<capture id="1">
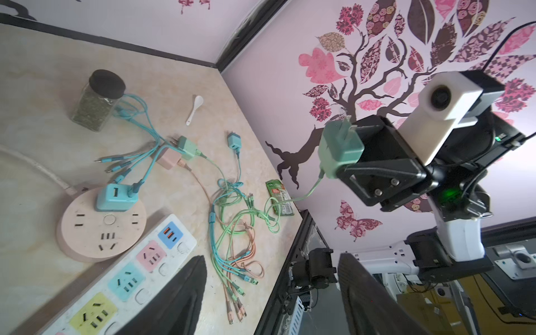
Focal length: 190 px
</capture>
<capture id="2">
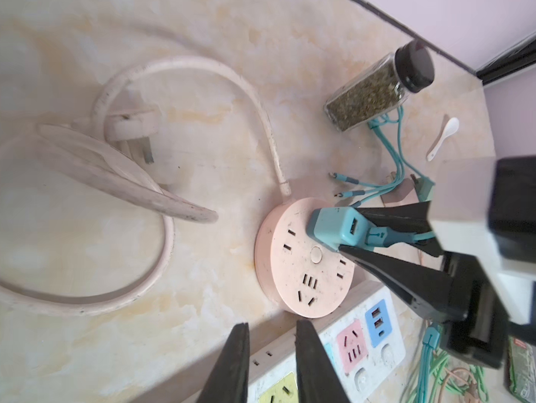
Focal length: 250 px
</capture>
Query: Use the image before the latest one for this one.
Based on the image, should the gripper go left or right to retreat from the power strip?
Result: right
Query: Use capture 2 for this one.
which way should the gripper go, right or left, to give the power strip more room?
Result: left
